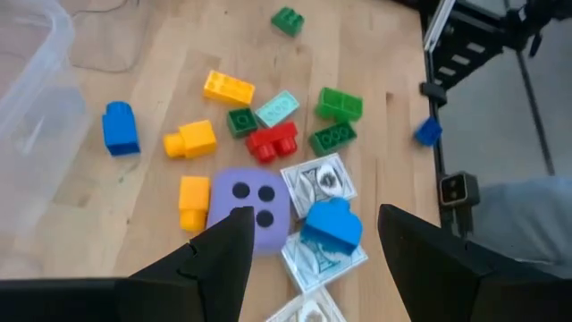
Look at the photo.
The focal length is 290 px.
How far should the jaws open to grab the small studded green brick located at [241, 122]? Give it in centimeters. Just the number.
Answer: 3.6
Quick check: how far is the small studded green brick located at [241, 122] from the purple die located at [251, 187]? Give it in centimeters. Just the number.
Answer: 12.8
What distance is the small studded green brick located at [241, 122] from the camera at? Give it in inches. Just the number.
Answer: 15.2
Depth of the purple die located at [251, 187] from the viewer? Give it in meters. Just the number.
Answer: 0.288
